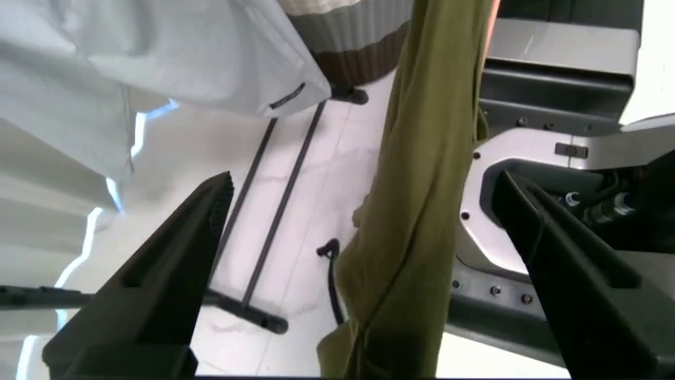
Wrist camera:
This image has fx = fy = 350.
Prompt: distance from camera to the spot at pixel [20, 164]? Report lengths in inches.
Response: 37.1 inches

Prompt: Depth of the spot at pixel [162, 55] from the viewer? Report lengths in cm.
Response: 55.5 centimeters

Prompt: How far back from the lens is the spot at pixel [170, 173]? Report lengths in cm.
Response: 119.7 centimeters

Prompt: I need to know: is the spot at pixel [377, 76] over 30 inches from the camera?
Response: yes

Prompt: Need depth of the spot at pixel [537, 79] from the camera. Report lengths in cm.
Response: 32.9 centimeters

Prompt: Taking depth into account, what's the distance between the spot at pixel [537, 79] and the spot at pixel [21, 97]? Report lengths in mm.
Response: 735 millimeters

